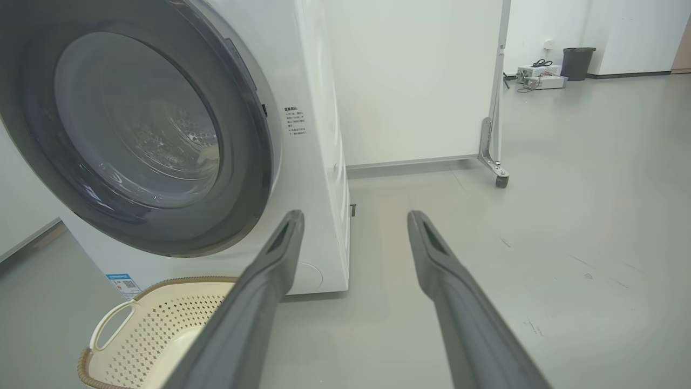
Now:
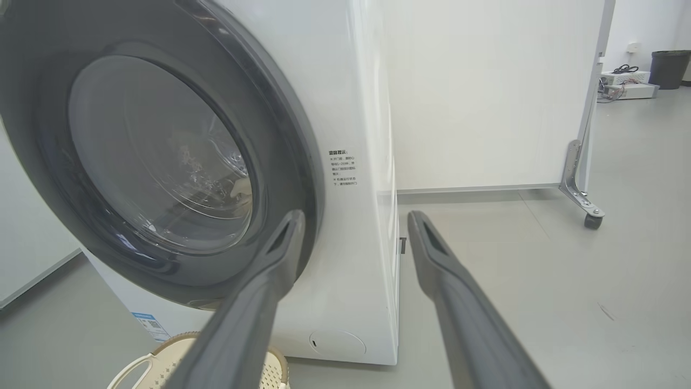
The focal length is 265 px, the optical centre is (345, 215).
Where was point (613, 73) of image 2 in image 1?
[532, 67]
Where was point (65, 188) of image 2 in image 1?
[46, 149]
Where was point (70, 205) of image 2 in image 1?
[51, 165]
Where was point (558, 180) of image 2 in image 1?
[476, 152]
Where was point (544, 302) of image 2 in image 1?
[461, 241]
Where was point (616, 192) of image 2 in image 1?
[523, 161]
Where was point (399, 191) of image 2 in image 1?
[349, 165]
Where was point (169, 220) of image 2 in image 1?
[141, 179]
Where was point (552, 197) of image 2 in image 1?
[474, 166]
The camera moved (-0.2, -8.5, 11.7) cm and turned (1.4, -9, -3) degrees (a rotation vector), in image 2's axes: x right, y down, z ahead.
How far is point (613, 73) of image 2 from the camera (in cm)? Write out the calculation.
In image 1: (532, 67)
Lens distortion: too large to triangulate
Depth ≈ 247.0 cm
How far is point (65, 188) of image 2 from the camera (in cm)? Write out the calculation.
In image 1: (46, 149)
Lens distortion: too large to triangulate
Depth ≈ 39.6 cm
